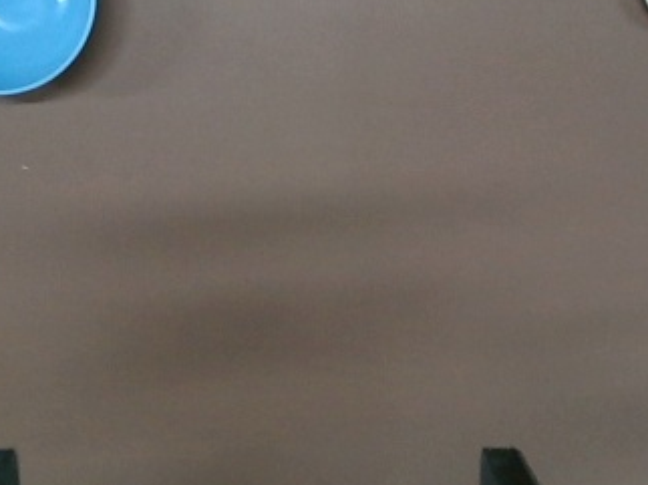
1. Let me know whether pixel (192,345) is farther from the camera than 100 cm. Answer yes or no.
No.
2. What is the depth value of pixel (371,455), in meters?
~0.64 m.
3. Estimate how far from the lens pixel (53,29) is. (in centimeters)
~53 cm.
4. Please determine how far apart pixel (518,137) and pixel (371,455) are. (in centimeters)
~28 cm.
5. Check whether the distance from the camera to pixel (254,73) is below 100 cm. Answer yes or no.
Yes.
